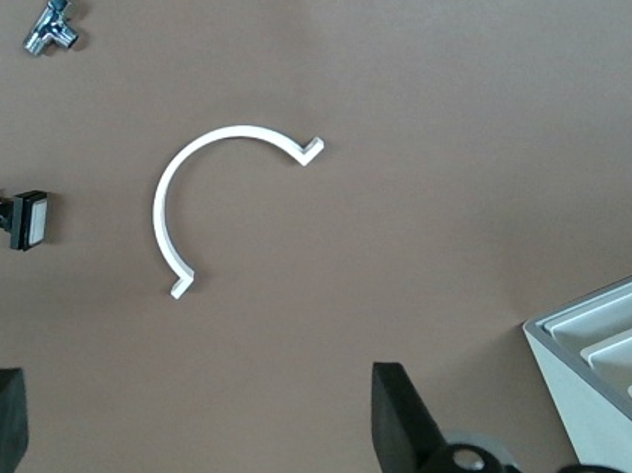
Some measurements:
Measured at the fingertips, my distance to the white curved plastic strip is 37.7 cm.
